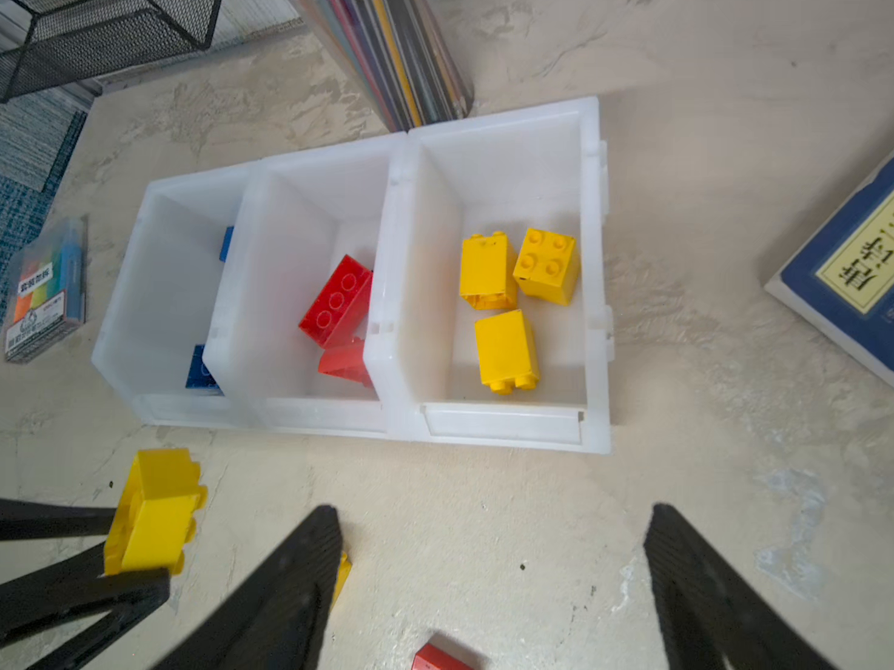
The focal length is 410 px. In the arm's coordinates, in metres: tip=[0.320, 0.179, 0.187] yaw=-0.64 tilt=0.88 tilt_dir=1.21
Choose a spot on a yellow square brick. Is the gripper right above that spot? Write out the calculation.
Yellow square brick: at (486, 254)
Going straight down, the gripper lands at: (580, 494)
Offset right in the picture: about -0.046 m
Offset up in the picture: about 0.138 m
Picture right, in the arm's axes = (cos(yaw), sin(yaw)) = (cos(-0.64), sin(-0.64)) = (0.802, -0.597)
Picture up, in the arm's axes = (-sin(yaw), cos(yaw)) = (0.597, 0.802)
Move = offset right * picture right + offset up * picture up = -0.046 * (0.802, -0.597) + 0.138 * (0.597, 0.802) = (0.045, 0.138) m
New position = tip + move = (0.320, 0.179) + (0.045, 0.138) = (0.365, 0.317) m
Distance to move = sqrt(0.045^2 + 0.138^2) = 0.145 m
Lined up (within 0.02 m)? 0.145 >= 0.02, so no
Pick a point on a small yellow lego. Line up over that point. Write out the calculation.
Small yellow lego: at (506, 348)
Going straight down, the gripper lands at: (580, 494)
Offset right in the picture: about -0.034 m
Offset up in the picture: about 0.079 m
Picture right, in the arm's axes = (cos(yaw), sin(yaw)) = (cos(-0.64), sin(-0.64)) = (0.802, -0.597)
Picture up, in the arm's axes = (-sin(yaw), cos(yaw)) = (0.597, 0.802)
Move = offset right * picture right + offset up * picture up = -0.034 * (0.802, -0.597) + 0.079 * (0.597, 0.802) = (0.020, 0.084) m
New position = tip + move = (0.320, 0.179) + (0.020, 0.084) = (0.340, 0.263) m
Distance to move = sqrt(0.020^2 + 0.084^2) = 0.086 m
Lined up already (within 0.02 m)? 0.086 >= 0.02, so no
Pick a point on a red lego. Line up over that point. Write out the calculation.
Red lego: at (336, 312)
Going straight down, the gripper lands at: (580, 494)
Offset right in the picture: about -0.173 m
Offset up in the picture: about 0.120 m
Picture right, in the arm's axes = (cos(yaw), sin(yaw)) = (cos(-0.64), sin(-0.64)) = (0.802, -0.597)
Picture up, in the arm's axes = (-sin(yaw), cos(yaw)) = (0.597, 0.802)
Move = offset right * picture right + offset up * picture up = -0.173 * (0.802, -0.597) + 0.120 * (0.597, 0.802) = (-0.067, 0.200) m
New position = tip + move = (0.320, 0.179) + (-0.067, 0.200) = (0.253, 0.379) m
Distance to move = sqrt((-0.067)^2 + 0.200^2) = 0.211 m
Lined up already (within 0.02 m)? 0.211 >= 0.02, so no
